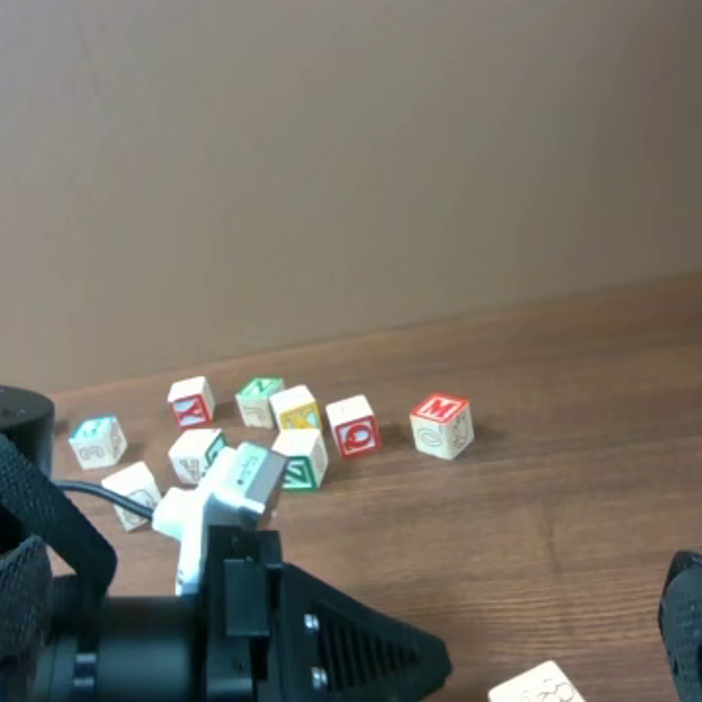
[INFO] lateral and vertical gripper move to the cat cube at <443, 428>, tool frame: right by 0.056 m / down by 0.150 m
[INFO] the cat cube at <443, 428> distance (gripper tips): 0.330 m
